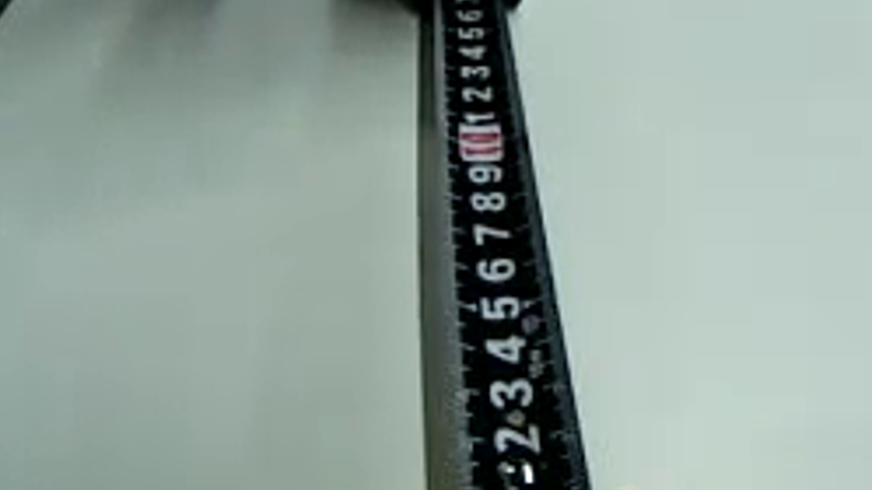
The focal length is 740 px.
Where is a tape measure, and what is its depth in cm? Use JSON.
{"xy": [509, 446], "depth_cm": 12.4}
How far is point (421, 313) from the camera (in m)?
0.164
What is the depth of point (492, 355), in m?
0.142
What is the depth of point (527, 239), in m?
0.168
